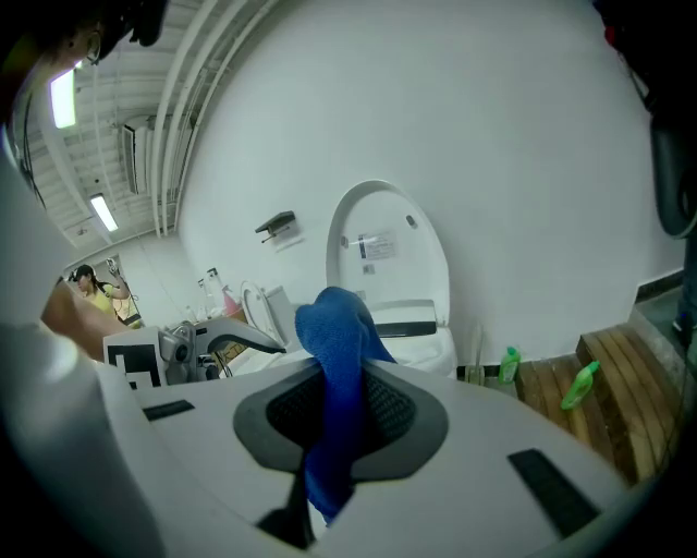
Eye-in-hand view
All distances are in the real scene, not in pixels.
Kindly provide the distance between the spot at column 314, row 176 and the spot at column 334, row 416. 886 millimetres
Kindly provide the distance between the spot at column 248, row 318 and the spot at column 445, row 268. 1199 millimetres
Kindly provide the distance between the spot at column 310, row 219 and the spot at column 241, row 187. 772 millimetres
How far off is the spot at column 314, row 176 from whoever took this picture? 730 millimetres
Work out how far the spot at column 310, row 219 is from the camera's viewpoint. 835 millimetres
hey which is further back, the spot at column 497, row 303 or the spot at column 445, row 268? the spot at column 497, row 303
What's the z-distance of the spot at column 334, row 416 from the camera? 78 millimetres
